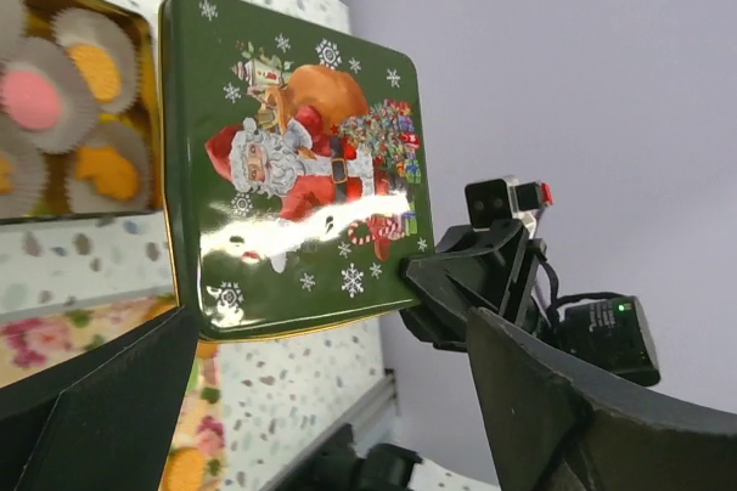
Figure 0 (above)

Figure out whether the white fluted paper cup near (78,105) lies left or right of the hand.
left
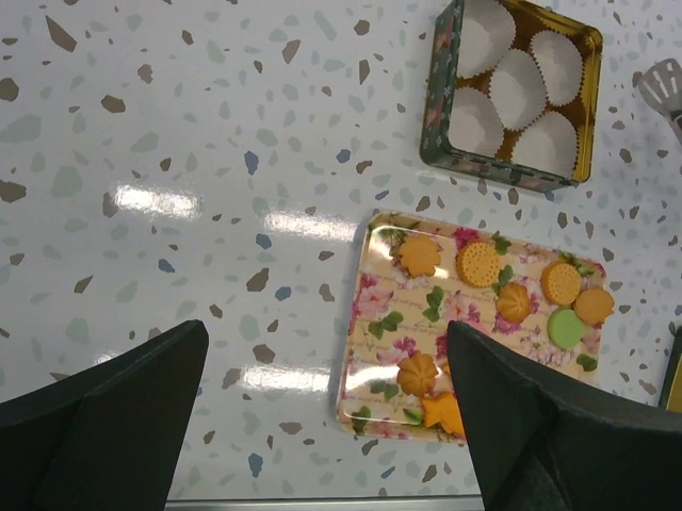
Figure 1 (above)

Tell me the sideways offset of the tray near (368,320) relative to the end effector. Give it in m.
0.03 to the right
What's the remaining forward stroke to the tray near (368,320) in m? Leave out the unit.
0.14
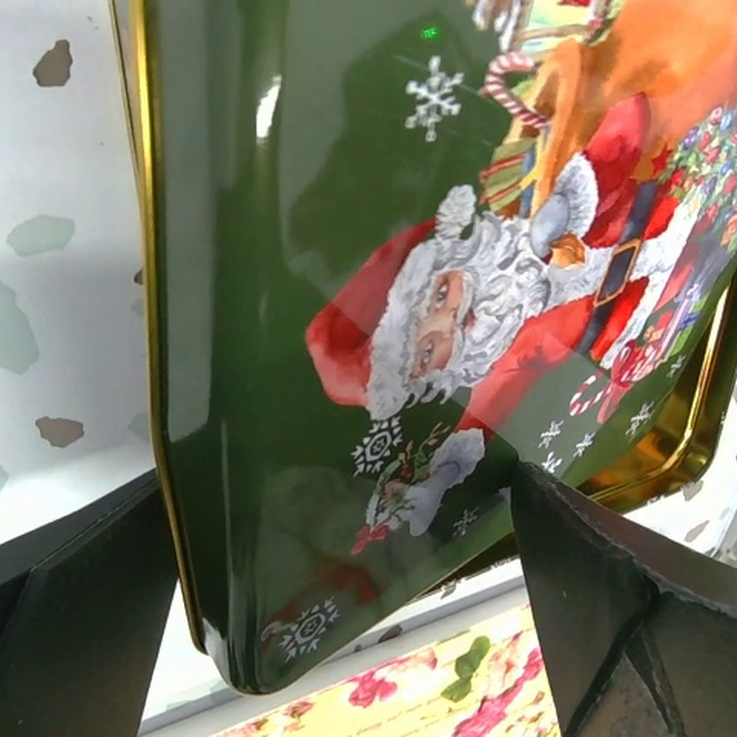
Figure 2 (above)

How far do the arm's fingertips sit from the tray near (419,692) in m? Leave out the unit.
0.17
